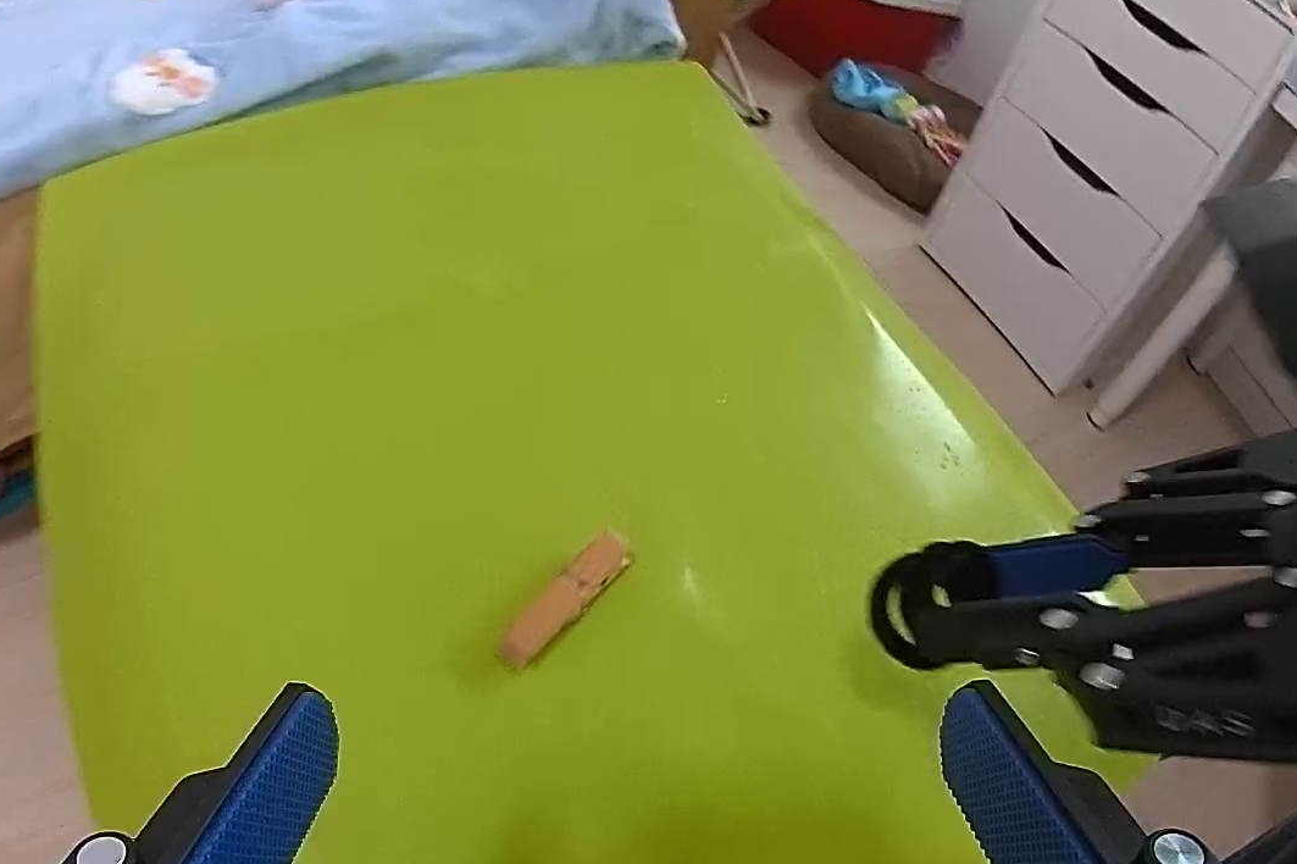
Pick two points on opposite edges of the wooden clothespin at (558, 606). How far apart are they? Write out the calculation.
True size ≈ 6.2 cm
Edge pixels: (505, 663), (622, 540)
Size in pixels = √((622 - 505)² + (663 - 540)²) = 170 px
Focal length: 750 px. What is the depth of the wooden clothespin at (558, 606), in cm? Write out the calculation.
Depth = focal length · true size / size in pixels = 750 · 6.2 / 170 = 27.4 cm
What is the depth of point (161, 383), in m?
0.288
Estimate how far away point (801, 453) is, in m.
0.336
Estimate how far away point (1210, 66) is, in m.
0.609
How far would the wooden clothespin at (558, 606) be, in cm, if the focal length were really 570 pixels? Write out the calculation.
Depth = focal length · true size / size in pixels = 570 · 6.2 / 170 = 20.8 cm
